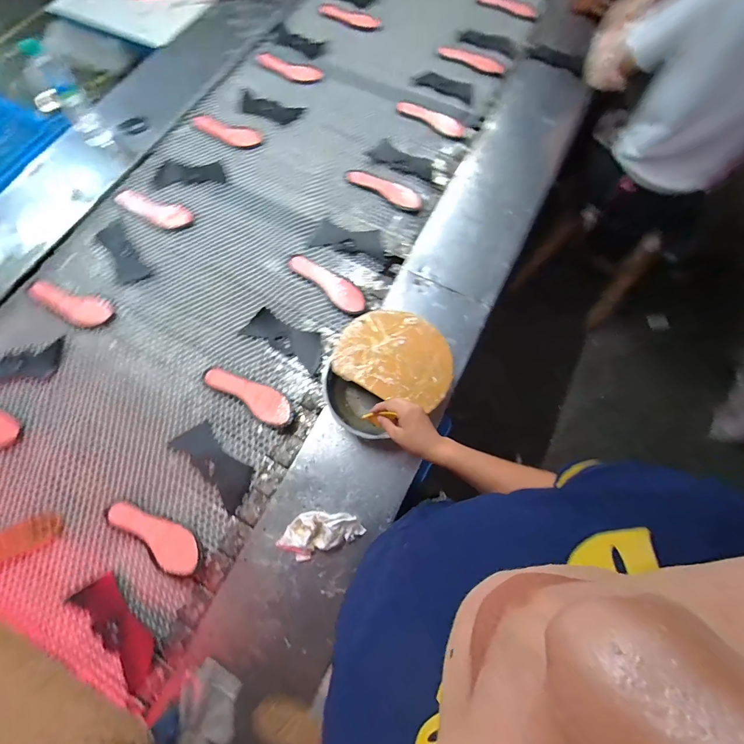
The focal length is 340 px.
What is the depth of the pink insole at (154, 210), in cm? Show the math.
Edges: (114, 198), (193, 223)
Real size ≈ 22.9 cm
Size in pixels = √((193 − 114)² + (223 − 198)²) = 83 px
Depth = focal length × real size ÷ size in pixels = 340 × 22.9 ÷ 83 = 93.8 cm
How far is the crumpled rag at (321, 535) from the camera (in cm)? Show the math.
Edges: (278, 547), (354, 516)
Real size ≈ 15.7 cm
Size in pixels = √((354 − 278)² + (547 − 516)²) = 82 px
Depth = focal length × real size ÷ size in pixels = 340 × 15.7 ÷ 82 = 65.1 cm
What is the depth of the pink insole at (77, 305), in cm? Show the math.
Edges: (28, 292), (114, 317)
Real size ≈ 22.2 cm
Size in pixels = √((114 − 28)² + (317 − 292)²) = 90 px
Depth = focal length × real size ÷ size in pixels = 340 × 22.2 ÷ 90 = 83.9 cm
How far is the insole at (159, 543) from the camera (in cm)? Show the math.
Edges: (115, 503), (193, 574)
Real size ≈ 20.9 cm
Size in pixels = √((193 − 115)² + (574 − 503)²) = 105 px
Depth = focal length × real size ÷ size in pixels = 340 × 20.9 ÷ 105 = 67.7 cm
